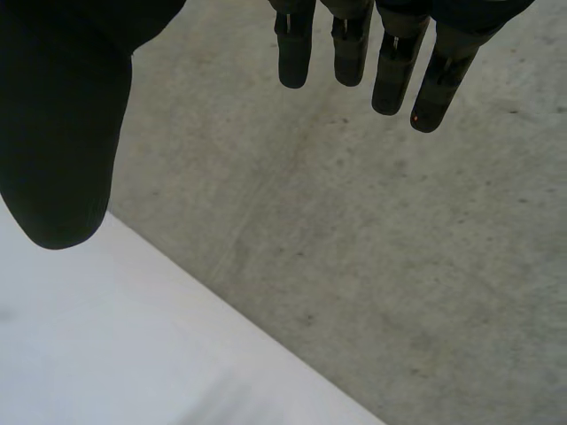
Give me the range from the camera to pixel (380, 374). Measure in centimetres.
61.7 centimetres.
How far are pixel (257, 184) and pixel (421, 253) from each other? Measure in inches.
13.0 inches.
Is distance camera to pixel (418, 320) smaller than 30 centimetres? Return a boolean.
False
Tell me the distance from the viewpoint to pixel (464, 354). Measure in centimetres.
57.7 centimetres.
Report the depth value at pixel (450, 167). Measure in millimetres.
593 millimetres.
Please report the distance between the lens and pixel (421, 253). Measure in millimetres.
603 millimetres.
